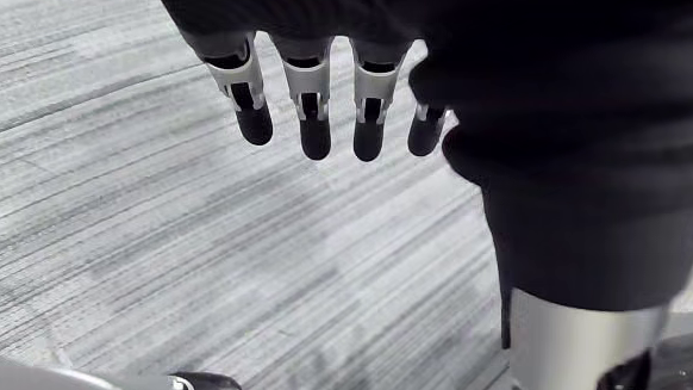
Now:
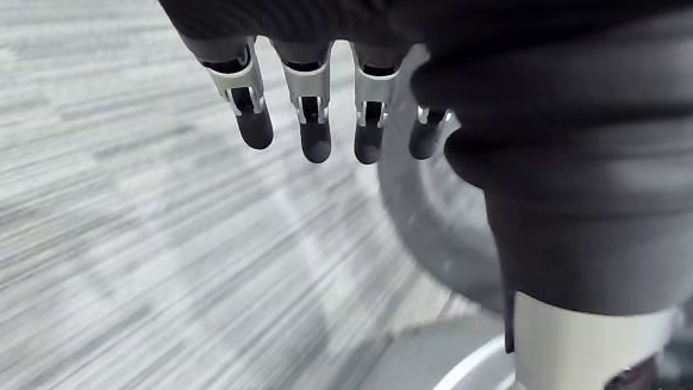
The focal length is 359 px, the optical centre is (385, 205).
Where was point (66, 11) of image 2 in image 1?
[272, 54]
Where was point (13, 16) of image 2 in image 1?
hidden
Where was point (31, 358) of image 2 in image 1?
[244, 324]
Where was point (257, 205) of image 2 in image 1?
[401, 219]
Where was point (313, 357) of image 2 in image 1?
[439, 361]
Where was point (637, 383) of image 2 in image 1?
on the gripper
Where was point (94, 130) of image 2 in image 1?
[289, 152]
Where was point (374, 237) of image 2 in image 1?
hidden
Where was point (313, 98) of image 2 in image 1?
on the gripper
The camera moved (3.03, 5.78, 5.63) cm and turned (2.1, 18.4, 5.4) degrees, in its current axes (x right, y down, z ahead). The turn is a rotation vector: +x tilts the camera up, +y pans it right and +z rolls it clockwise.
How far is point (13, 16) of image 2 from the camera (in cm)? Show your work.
In image 1: hidden, so can't triangulate
Depth ≈ 49.0 cm
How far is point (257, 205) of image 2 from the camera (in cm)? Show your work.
In image 1: (401, 219)
Lens distortion: small
Corrected for the turn = (401, 219) rotated by (-2.1, -18.4, -5.4) degrees = (285, 237)
Disparity in y = 237 − 205 = 32 px
Pixels from centre = 237 − 205 = 32 px
Depth = (focal length × move down − pixels from centre × move ahead) / disparity = (359 × 5.78 − 32 × 5.63) / 32 = (2075.02 − 180.16) / 32 = 1894.86 / 32 = 59.2 cm
